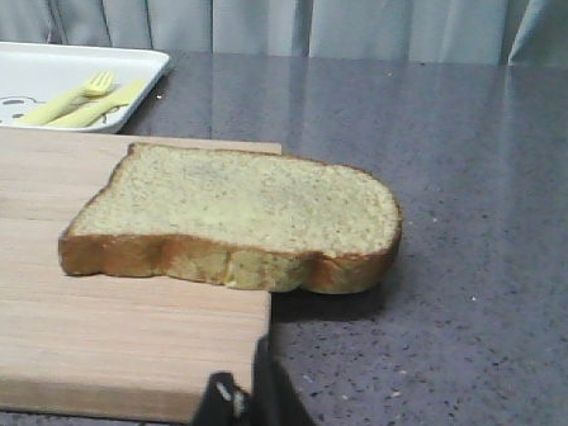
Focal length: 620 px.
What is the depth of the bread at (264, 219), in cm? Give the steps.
Actual size ≈ 14.2 cm
Endpoints: (84, 205), (401, 231)
Size in pixels = √((401 − 84)² + (231 − 205)²) = 318 px
Depth = focal length × actual size / size in pixels = 620 × 14.2 / 318 = 27.7 cm
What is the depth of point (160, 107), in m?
0.54
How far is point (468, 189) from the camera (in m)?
0.40
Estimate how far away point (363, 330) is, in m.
0.26
